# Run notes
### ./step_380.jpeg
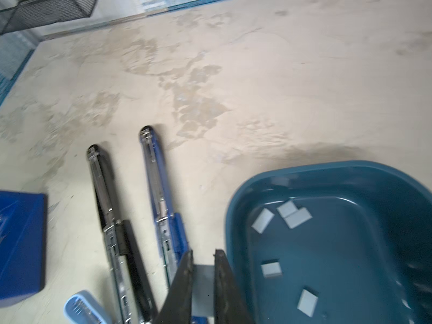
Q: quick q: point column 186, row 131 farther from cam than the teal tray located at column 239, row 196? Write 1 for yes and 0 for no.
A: 1
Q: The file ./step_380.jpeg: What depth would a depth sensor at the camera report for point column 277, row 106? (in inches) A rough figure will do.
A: 11 inches
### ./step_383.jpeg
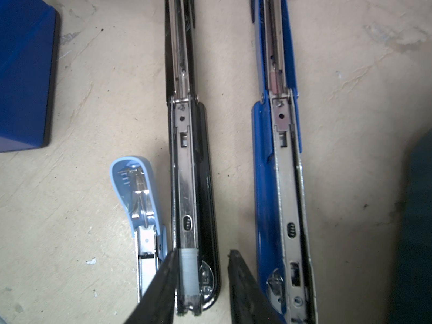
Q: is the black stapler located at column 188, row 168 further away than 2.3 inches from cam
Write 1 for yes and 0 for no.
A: 1
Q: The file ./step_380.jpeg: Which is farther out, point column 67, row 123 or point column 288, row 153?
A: point column 67, row 123
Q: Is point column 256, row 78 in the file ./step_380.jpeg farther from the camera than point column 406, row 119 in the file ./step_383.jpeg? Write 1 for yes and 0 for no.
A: 1
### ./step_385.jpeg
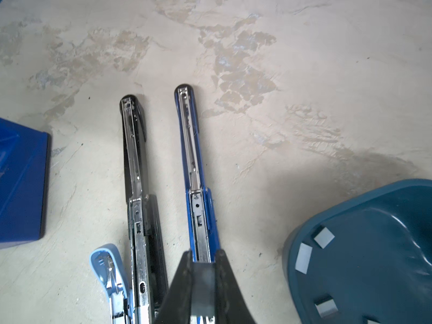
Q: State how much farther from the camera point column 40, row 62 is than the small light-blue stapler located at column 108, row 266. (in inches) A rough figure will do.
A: 5 inches
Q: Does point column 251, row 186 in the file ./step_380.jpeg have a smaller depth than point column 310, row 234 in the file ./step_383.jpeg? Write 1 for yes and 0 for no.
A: 0
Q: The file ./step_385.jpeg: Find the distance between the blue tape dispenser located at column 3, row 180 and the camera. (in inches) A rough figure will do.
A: 8 inches
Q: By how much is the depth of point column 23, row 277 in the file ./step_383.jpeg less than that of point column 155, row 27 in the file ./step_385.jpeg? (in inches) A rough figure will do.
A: 7 inches
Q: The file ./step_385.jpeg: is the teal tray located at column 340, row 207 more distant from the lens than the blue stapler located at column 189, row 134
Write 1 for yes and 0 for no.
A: 0
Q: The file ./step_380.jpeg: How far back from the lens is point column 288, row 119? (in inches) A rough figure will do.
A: 11 inches
